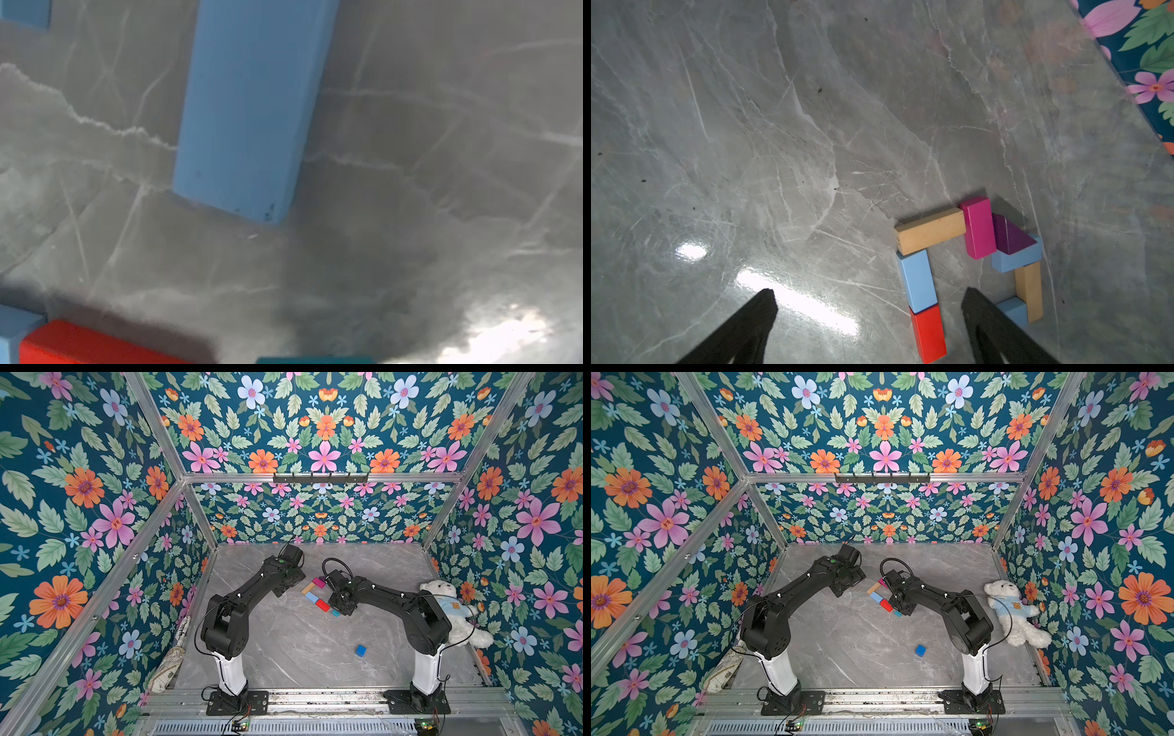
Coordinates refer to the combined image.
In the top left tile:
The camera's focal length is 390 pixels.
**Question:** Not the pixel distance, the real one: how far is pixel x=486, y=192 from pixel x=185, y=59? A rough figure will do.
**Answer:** 84 mm

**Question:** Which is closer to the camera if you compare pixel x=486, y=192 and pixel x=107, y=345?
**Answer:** pixel x=486, y=192

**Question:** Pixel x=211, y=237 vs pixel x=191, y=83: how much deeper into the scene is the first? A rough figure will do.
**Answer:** 21 mm

